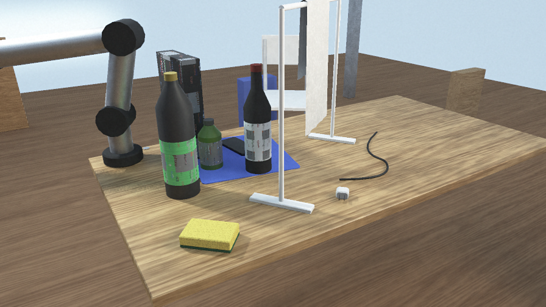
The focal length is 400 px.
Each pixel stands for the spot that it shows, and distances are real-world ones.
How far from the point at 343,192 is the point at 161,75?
26.38 inches

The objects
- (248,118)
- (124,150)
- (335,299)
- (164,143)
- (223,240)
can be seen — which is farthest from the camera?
(335,299)

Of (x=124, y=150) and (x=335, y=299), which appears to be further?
(x=335, y=299)

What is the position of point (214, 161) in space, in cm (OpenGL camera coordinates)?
(-16.7, -2.4, -114.9)

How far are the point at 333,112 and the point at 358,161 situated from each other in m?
0.203

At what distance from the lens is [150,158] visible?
4.088 ft

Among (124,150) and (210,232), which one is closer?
(210,232)

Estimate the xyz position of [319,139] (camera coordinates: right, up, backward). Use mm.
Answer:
(160, 47, -1374)

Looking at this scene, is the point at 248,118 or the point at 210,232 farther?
the point at 248,118

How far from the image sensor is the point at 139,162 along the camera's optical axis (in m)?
1.217

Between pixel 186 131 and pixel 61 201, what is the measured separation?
71.41 inches

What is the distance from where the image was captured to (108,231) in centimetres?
209.4

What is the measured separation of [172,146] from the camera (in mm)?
950

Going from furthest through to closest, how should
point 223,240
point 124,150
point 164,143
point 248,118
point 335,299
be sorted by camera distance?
point 335,299 > point 124,150 > point 248,118 > point 164,143 > point 223,240

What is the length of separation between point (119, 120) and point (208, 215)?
0.417 m

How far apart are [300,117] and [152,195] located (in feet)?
2.473

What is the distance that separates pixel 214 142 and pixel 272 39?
71.61 inches

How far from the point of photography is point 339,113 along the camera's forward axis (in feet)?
5.377

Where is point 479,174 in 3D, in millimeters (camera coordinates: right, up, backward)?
(589, -60, -1144)

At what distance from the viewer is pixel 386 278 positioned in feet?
5.747

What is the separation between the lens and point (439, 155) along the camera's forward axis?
125.0cm

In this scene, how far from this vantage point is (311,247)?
195.8cm

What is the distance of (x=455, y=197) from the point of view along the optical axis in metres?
2.390
